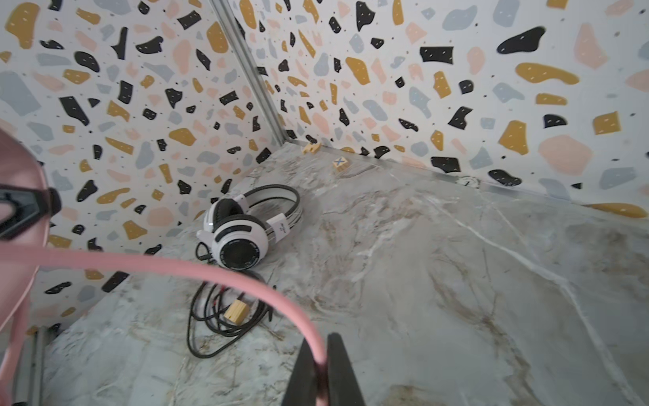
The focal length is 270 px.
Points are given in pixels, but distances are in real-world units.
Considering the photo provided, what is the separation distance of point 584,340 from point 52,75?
0.912m

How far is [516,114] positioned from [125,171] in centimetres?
79.3

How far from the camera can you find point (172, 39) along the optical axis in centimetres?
62.4

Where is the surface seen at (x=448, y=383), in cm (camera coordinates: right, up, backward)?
(13.3, -18.0, -29.1)

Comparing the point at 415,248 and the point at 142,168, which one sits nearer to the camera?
the point at 415,248

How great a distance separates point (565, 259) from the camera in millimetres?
336

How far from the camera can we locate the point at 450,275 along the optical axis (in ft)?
1.214

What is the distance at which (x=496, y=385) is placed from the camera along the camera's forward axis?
0.910ft

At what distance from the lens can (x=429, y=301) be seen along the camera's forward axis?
0.356m

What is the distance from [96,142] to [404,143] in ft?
2.208

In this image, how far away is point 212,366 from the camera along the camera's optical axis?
1.295 ft

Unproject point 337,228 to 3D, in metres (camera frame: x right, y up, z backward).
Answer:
(0.024, -0.044, -0.502)

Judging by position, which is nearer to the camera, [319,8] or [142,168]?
[319,8]

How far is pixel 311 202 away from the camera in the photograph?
580 millimetres

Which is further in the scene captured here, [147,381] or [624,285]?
[147,381]

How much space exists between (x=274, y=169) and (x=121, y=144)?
35.8 centimetres

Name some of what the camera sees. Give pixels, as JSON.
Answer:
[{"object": "pink cable", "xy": [145, 262]}]

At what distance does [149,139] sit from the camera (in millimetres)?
646
